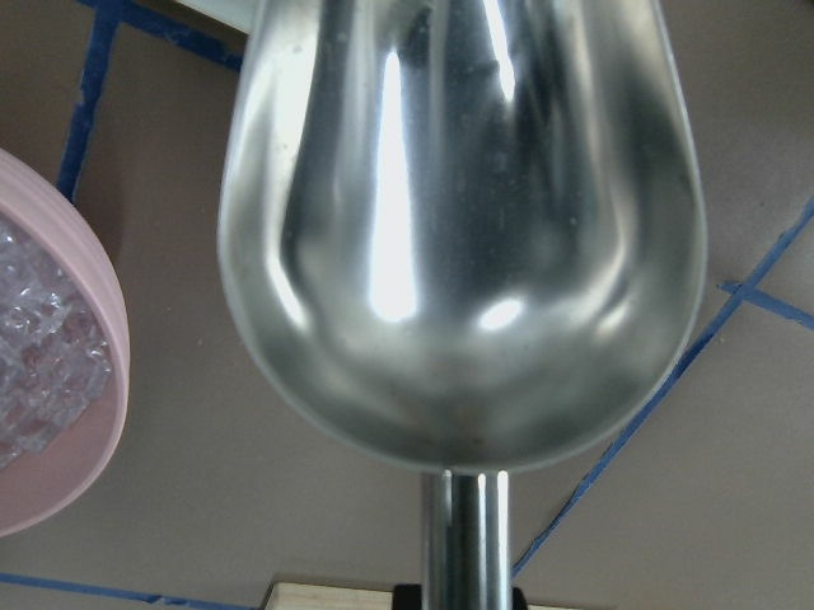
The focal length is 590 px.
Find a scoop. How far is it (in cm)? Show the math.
Position in the image: (462, 229)
Edge pixels: (230, 305), (696, 305)
Size in pixels = 696 - 230 = 466 px
True size ≈ 12.3 cm
Distance from the camera = focal length · true size / size in pixels = 590 · 12.3 / 466 = 15.6 cm
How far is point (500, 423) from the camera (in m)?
0.13
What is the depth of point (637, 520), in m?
0.49
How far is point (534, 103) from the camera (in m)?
0.16
